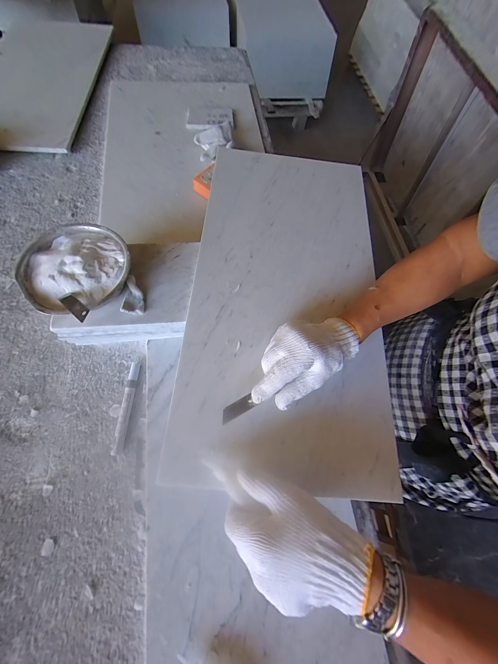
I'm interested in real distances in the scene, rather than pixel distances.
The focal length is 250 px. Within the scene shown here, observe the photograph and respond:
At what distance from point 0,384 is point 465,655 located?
2.090 ft

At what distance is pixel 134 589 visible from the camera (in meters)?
0.33

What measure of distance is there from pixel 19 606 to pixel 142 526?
163 millimetres

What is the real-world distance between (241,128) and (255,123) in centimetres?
5.2

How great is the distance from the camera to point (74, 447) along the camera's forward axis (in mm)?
383

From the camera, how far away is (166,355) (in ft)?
1.44

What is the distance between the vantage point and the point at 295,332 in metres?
0.30

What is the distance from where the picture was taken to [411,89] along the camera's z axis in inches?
51.91

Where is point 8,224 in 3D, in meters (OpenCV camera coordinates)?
(-0.499, -0.223, 0.514)

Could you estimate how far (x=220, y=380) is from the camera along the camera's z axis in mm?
345

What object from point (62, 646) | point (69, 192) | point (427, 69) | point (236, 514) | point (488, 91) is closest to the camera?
point (236, 514)

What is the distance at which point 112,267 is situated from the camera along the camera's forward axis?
0.35m

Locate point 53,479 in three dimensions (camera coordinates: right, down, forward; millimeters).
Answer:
(-290, 219, 367)

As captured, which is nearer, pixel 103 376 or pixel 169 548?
pixel 169 548

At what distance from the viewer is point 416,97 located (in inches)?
48.72

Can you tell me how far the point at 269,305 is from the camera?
1.297 feet

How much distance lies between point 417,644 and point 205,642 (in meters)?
0.26

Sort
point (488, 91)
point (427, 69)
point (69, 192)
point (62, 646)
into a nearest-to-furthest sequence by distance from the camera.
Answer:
point (62, 646), point (69, 192), point (488, 91), point (427, 69)

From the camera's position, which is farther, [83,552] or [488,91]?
[488,91]

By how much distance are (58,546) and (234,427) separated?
29.8 centimetres

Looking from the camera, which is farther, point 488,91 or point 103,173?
point 488,91

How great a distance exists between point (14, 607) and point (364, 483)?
472 mm

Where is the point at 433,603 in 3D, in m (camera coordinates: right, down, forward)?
(0.159, 0.233, 0.213)
